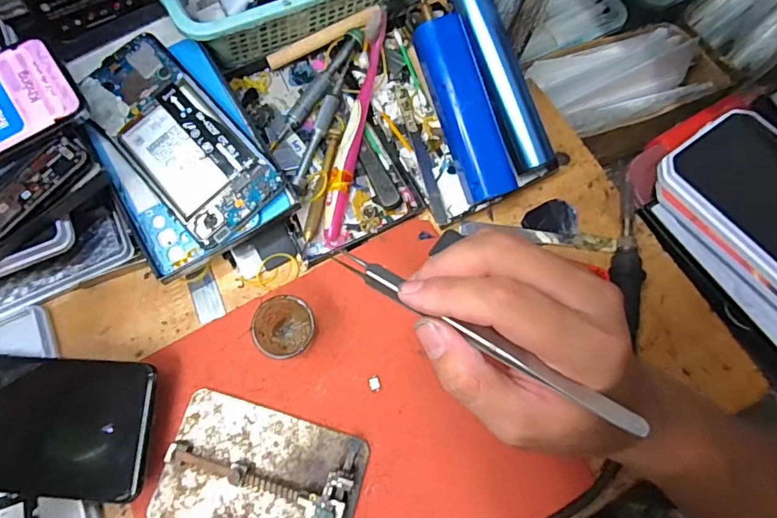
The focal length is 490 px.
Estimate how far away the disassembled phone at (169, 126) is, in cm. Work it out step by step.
Edges: (108, 55), (249, 220)
True size across the line of sight ~ 14.7 cm
Size in pixels = sqrt((249 - 108)**2 + (220 - 55)**2) = 217 px
Distance = focal length * true size / size in pixels = 490 * 14.7 / 217 = 33.2 cm
